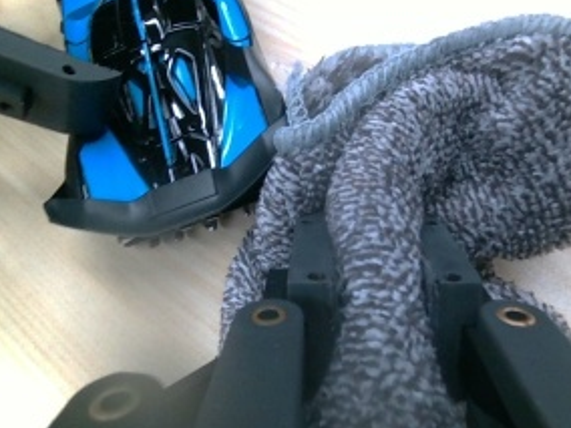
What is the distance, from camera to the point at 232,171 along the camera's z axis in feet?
0.370

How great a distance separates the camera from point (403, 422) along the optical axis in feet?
0.184

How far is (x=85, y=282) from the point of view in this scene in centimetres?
14.4

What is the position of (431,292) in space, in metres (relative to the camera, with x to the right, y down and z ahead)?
(0.023, 0.012, 0.067)

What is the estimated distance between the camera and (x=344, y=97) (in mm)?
88

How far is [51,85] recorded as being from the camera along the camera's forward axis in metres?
0.112

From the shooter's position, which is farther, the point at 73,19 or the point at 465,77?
the point at 73,19

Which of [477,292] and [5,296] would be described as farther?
[5,296]

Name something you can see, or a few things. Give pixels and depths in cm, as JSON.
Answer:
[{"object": "bunched grey cloth", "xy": [465, 149], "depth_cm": 8.3}]

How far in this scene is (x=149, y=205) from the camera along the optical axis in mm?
112

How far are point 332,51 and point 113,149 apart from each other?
0.089m

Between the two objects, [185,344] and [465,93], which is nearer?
[465,93]

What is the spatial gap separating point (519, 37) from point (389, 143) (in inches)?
1.25

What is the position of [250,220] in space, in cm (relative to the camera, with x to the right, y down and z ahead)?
(-1.1, 0.2, 14.2)

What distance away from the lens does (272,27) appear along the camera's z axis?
0.180 meters

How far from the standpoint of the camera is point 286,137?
92 mm

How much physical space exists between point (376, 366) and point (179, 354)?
3.24 inches

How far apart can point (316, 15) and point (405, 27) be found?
0.120 feet
